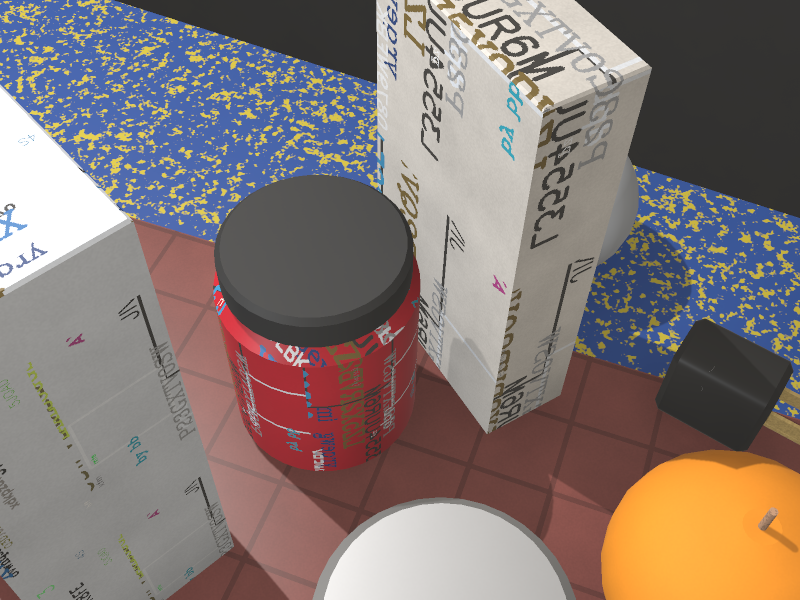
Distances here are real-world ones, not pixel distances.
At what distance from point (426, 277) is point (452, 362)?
3.7 cm

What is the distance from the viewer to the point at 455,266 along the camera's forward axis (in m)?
0.334

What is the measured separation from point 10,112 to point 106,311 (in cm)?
5.3

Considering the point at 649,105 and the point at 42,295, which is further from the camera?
the point at 649,105

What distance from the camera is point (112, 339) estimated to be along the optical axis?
0.226 metres

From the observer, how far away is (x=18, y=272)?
197mm

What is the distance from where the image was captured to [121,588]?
306mm

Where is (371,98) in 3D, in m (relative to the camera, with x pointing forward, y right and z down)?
(0.495, -0.015, -0.104)

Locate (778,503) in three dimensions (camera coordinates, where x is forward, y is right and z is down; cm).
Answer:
(28.3, 11.1, 6.0)

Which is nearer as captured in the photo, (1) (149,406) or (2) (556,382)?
(1) (149,406)

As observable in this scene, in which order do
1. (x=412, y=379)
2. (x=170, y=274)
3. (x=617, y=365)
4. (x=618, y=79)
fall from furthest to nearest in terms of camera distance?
1. (x=170, y=274)
2. (x=617, y=365)
3. (x=412, y=379)
4. (x=618, y=79)

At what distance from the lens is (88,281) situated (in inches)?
8.21

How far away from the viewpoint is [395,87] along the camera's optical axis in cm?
31.7

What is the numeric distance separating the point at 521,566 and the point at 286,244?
5.02 inches

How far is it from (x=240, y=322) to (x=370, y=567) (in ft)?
0.291

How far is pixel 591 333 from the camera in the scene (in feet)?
1.337

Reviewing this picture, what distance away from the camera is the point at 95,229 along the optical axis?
20.4 centimetres
